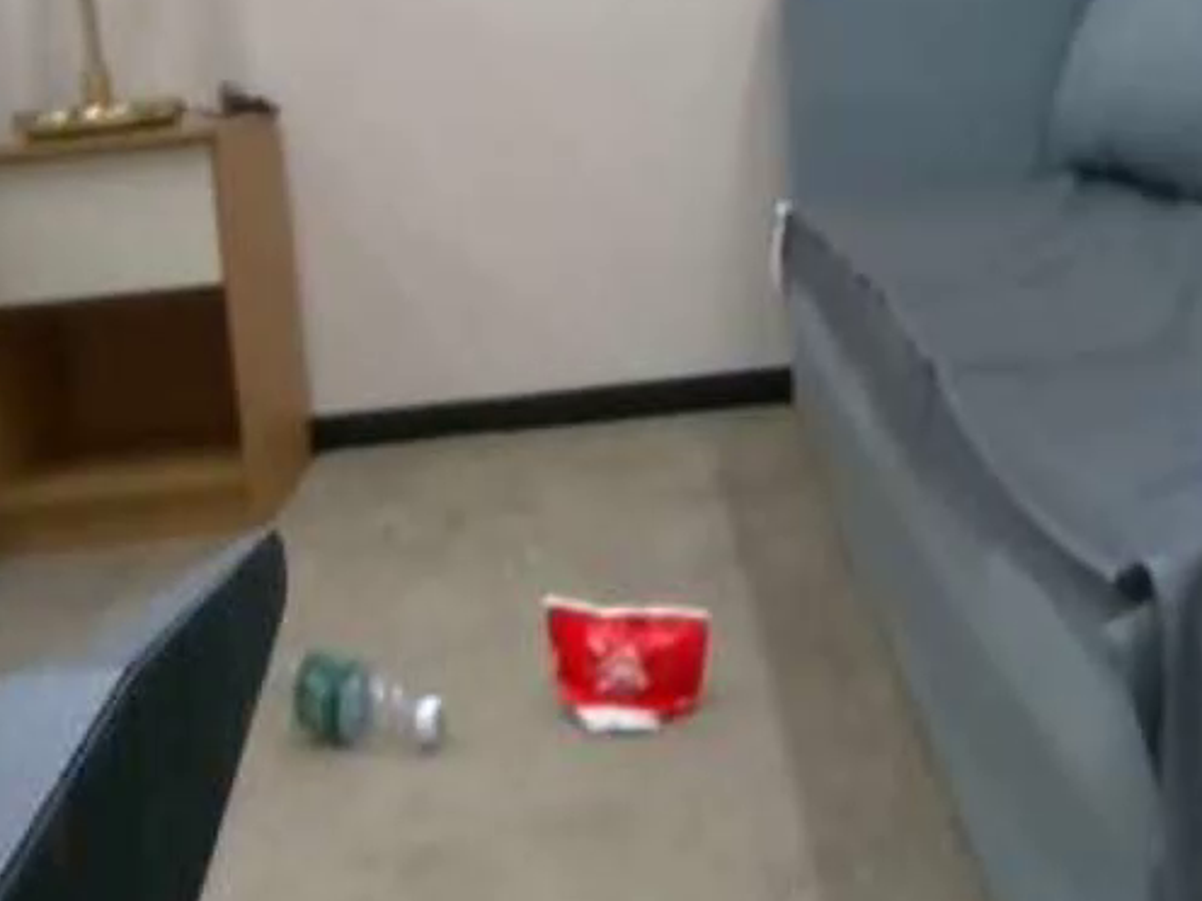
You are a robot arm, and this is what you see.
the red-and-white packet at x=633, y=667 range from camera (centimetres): 115.7
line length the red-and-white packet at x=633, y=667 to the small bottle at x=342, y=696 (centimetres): 27.9
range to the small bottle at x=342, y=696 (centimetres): 114.7
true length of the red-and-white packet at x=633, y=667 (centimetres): 14.4
